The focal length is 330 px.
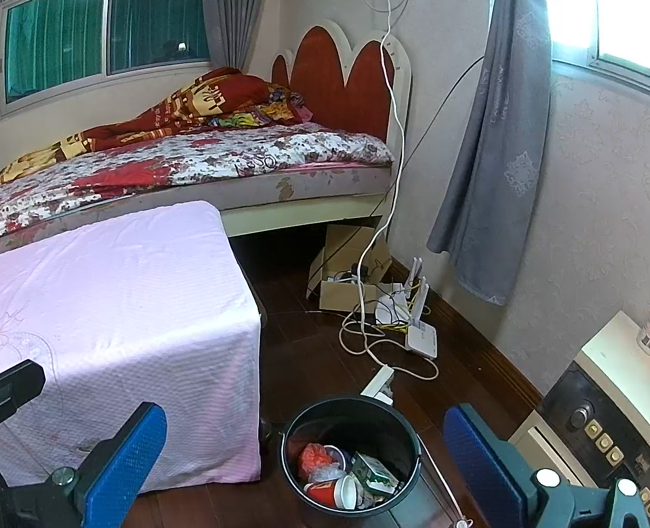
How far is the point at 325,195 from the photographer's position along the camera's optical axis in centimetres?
114.7

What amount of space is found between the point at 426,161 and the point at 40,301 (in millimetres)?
1200

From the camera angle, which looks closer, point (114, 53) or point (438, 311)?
point (438, 311)

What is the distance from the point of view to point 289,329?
3.568 ft

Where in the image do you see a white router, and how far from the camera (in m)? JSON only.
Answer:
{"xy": [422, 340], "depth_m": 1.034}

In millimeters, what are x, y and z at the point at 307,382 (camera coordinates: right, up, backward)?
(-47, -334, -897)

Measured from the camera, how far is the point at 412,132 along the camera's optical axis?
1.15 meters

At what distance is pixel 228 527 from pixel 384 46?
5.170ft

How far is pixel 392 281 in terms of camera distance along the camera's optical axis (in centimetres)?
136.4

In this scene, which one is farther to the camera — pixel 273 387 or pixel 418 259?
pixel 418 259

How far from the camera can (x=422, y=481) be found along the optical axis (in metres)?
0.65

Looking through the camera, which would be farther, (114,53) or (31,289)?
(114,53)

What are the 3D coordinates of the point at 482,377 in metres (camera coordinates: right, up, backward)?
(0.522, -0.353, -0.955)

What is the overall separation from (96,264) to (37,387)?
571 millimetres

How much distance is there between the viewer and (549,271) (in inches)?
29.86

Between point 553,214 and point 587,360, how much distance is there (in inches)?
18.18

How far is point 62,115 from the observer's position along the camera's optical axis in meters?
1.54

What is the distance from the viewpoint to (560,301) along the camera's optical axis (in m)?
0.73

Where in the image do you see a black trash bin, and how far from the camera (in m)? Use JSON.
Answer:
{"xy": [349, 464], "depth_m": 0.588}

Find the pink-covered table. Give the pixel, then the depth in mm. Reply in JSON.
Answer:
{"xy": [112, 304], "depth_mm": 460}
